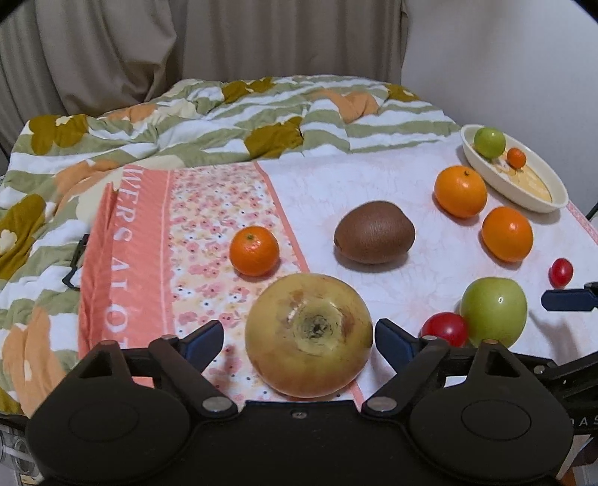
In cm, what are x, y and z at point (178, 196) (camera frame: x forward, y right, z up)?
(27.5, -13.1, 7.0)

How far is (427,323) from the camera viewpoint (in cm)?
17.1

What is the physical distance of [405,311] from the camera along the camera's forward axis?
0.643ft

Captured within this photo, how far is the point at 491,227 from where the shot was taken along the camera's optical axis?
0.218 meters

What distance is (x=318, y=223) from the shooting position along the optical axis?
0.248 m

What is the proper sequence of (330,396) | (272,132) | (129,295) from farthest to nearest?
(272,132)
(129,295)
(330,396)

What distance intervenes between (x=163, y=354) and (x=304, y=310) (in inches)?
2.68

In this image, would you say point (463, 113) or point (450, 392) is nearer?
point (450, 392)

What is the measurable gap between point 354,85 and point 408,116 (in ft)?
1.079

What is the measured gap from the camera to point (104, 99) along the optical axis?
2.712ft

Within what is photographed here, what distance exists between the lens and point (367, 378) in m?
0.167

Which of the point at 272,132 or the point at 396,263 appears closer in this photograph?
the point at 396,263

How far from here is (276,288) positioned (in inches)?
5.63

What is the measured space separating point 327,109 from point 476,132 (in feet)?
1.580

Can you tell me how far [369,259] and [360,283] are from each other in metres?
0.020

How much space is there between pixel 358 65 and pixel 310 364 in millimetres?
1605

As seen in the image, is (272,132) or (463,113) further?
(463,113)

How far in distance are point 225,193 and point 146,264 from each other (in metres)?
0.108

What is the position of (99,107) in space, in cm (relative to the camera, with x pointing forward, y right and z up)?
(83.9, -87.6, 67.0)

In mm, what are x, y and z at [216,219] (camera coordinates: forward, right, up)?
(249, -77, 39)

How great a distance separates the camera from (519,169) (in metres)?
0.338

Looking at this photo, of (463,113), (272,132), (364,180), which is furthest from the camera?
(463,113)

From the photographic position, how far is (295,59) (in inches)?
43.94
